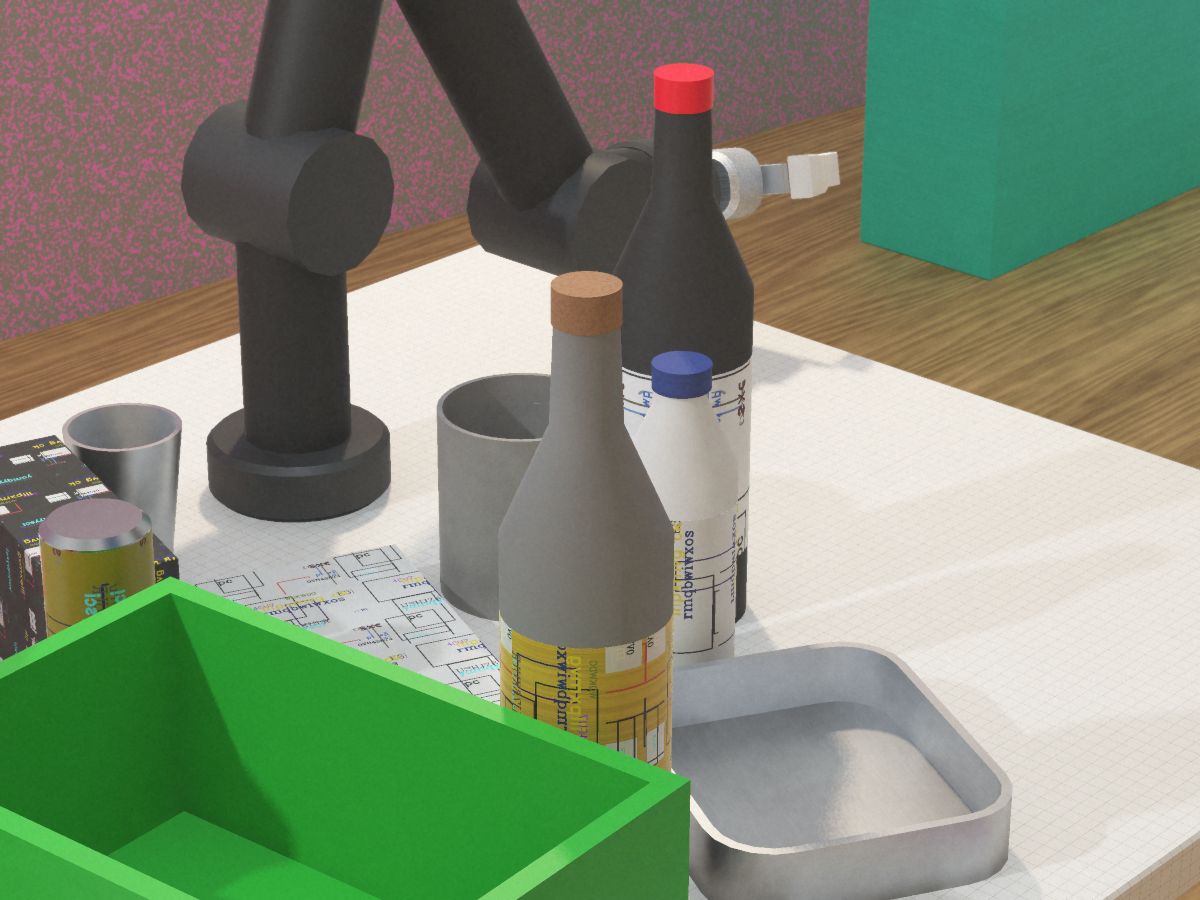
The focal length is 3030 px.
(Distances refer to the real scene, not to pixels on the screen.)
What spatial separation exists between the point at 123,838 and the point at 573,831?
0.823ft

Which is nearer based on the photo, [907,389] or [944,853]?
[944,853]

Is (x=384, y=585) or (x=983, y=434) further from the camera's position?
(x=983, y=434)

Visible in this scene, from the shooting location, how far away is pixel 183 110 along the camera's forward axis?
14.288 ft

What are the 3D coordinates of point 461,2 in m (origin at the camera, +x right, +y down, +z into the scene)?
(-0.078, -0.253, 1.713)

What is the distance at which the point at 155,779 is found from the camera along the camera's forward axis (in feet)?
4.673

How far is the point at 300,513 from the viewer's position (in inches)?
68.27

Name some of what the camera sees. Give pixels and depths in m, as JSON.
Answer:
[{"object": "tray", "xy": [831, 779], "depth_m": 1.475}]

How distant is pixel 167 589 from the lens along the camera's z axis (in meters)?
1.402

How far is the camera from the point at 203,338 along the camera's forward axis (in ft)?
14.079

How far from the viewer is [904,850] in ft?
4.512

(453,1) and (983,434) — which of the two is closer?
(453,1)

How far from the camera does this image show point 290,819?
1399 mm

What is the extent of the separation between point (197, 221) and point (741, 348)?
34.8 cm

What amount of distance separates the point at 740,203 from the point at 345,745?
2.201ft

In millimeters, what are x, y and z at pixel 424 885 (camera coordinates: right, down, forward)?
(-78, 195, 1356)

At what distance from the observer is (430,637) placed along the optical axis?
1572 mm

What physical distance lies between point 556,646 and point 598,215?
55.4 cm
